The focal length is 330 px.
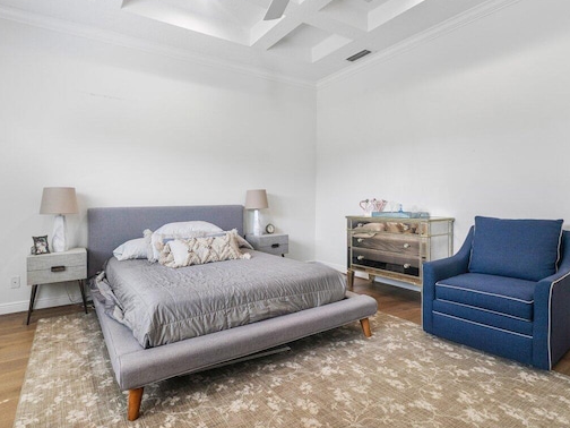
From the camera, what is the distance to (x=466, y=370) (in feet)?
7.91

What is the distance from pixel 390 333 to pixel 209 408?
1.77 meters

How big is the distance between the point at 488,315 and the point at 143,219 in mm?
3573

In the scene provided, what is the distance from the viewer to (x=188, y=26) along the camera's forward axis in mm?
3738

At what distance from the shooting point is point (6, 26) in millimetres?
3217

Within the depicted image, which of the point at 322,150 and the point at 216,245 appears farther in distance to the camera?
the point at 322,150

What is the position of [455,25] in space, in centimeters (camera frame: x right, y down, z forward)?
(188, -210, 376)

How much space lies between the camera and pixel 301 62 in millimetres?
4804

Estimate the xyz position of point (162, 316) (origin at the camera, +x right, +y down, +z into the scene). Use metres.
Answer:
(-0.76, 0.63, 2.03)

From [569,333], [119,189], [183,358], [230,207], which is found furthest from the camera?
[230,207]

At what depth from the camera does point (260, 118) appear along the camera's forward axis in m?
5.10

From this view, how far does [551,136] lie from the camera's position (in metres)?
3.17

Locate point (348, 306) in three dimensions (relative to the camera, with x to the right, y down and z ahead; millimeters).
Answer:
(525, 766, 2831)

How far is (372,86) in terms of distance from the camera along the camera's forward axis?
478cm

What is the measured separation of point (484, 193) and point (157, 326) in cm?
343

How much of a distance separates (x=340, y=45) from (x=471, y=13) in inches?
56.7

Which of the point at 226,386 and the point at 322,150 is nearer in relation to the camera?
the point at 226,386

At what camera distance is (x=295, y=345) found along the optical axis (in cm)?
277

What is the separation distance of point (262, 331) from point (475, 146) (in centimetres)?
304

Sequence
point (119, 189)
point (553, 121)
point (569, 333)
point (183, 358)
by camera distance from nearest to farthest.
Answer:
point (183, 358)
point (569, 333)
point (553, 121)
point (119, 189)

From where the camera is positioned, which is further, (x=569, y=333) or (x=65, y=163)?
(x=65, y=163)

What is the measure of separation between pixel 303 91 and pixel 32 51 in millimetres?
3742

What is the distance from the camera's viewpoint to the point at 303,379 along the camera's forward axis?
2.25 m
